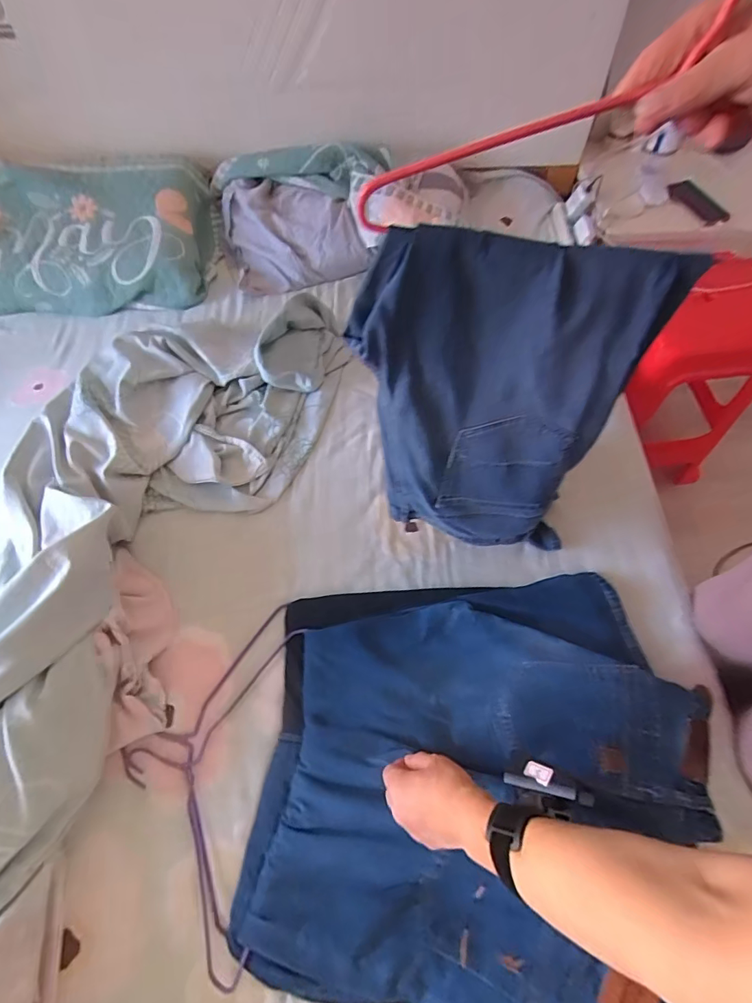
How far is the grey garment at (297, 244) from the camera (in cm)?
104.3
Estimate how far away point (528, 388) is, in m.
0.481
